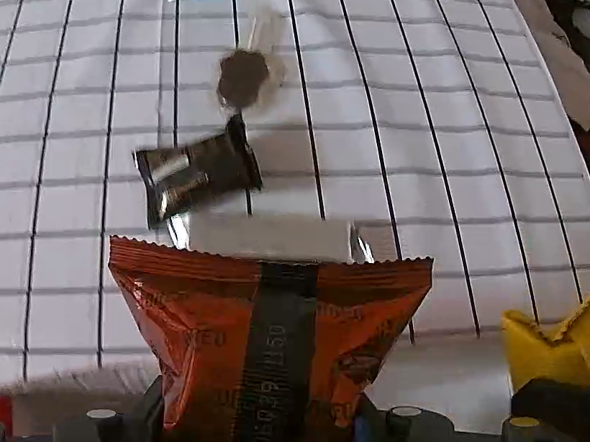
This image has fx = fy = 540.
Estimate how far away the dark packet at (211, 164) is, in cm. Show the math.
Actual size ≈ 7.2 cm
Opposite edges: (147, 188), (252, 150)
Size in the image = √((252 - 147)² + (188 - 150)²) = 112 px
Depth = focal length × actual size / size in the image = 540 × 7.2 / 112 = 34.7 cm
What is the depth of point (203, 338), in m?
0.117
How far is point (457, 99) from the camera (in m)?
0.397
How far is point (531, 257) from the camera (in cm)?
35.2
